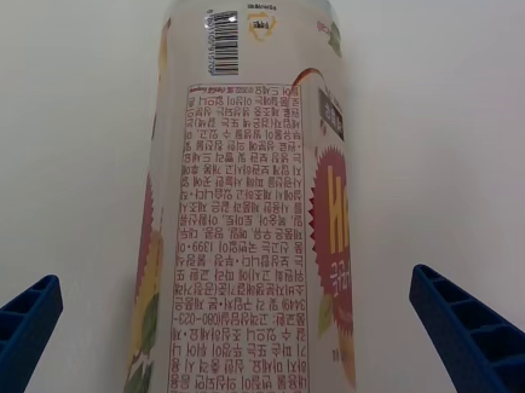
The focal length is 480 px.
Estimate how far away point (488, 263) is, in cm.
18.3
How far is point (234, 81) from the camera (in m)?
0.143
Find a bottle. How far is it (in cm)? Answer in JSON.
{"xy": [241, 368], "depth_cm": 11.3}
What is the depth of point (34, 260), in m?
0.191
